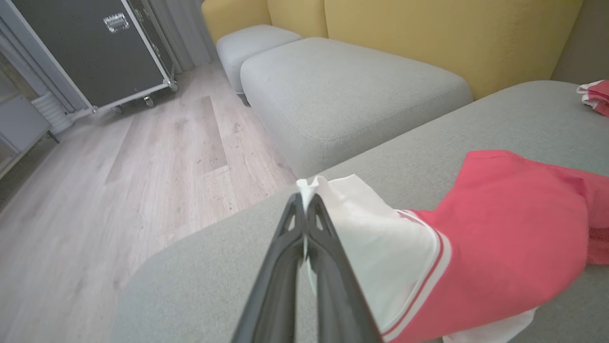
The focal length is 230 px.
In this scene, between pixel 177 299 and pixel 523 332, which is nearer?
pixel 523 332

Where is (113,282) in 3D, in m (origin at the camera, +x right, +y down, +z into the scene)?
(-0.690, 0.364, 0.810)

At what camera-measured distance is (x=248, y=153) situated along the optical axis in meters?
1.243

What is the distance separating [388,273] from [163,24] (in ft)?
11.768

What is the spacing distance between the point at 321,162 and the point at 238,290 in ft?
1.290

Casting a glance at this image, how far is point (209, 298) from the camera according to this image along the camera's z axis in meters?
0.309

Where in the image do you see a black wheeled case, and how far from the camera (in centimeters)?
(95, 43), 171.5 centimeters

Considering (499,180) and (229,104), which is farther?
(229,104)

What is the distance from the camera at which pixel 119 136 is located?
1.802 metres

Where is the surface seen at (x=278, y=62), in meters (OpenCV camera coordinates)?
(-0.124, -0.555, 1.076)

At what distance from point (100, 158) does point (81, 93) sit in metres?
0.761

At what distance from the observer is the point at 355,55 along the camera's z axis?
0.945 metres

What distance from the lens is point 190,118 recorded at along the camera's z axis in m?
1.761

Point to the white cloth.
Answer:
[361,224]

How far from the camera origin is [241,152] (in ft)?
4.147

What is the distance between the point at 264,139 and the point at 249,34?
119.6cm

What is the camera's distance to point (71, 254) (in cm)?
95.5

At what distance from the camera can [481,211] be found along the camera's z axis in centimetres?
27.2
